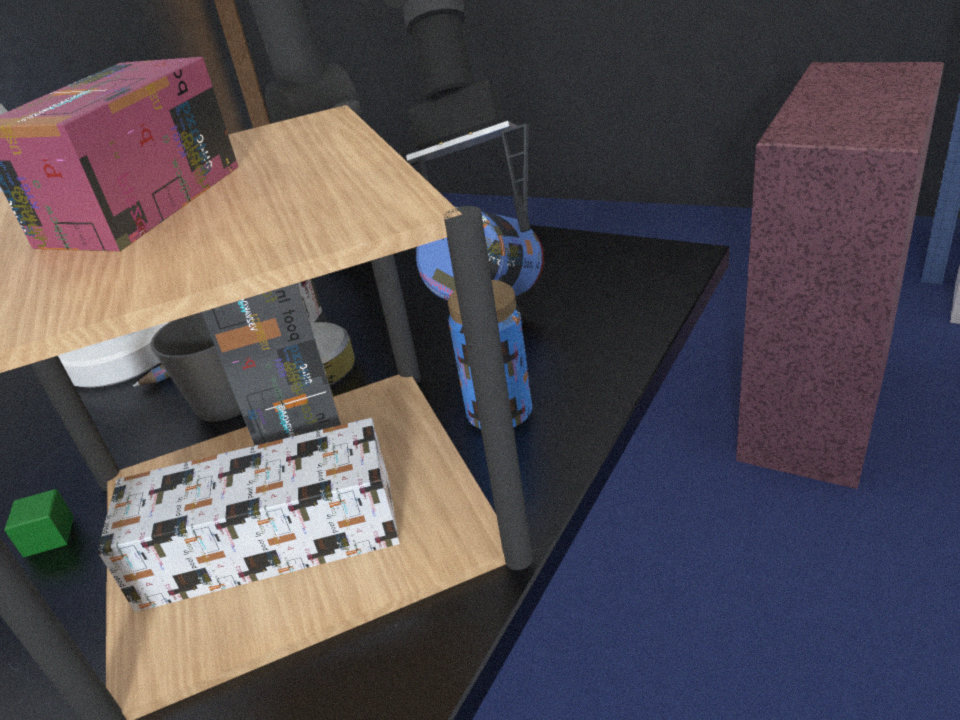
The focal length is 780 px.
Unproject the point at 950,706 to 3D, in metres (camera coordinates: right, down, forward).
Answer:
(0.833, 0.613, 1.380)

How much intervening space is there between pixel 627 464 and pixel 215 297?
67.20 inches

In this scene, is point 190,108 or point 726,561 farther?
point 726,561

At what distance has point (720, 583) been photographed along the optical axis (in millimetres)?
1658

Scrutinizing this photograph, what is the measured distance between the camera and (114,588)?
0.59 metres

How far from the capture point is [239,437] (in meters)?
0.73

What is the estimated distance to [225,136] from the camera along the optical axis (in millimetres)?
521

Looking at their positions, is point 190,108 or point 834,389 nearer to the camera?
point 190,108

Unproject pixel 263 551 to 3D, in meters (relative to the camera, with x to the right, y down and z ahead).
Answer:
(-0.157, 0.139, 0.565)

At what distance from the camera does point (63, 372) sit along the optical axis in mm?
644

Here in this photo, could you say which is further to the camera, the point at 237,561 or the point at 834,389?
the point at 834,389

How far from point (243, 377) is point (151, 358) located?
0.32m

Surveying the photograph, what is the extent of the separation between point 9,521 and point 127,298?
358mm

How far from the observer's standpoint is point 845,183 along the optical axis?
144.8 centimetres

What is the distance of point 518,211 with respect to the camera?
77.4 centimetres

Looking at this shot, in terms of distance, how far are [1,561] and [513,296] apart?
1.298 feet

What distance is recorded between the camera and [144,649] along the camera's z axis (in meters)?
0.54

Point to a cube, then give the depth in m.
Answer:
[39, 523], 0.636 m
